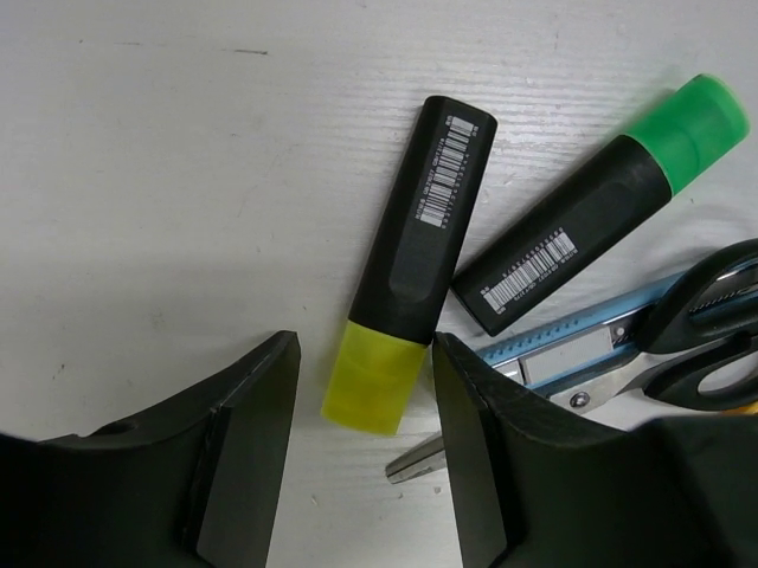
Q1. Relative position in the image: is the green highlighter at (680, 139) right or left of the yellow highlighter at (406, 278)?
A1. Right.

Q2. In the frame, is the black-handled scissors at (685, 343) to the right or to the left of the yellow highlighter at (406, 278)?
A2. Right.

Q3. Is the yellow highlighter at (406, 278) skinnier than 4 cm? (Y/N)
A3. Y.

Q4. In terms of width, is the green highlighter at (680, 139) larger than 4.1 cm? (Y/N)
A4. N.

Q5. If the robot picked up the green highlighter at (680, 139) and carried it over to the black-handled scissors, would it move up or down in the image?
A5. Down.

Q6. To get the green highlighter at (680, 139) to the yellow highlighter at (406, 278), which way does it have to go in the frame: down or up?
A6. Down.

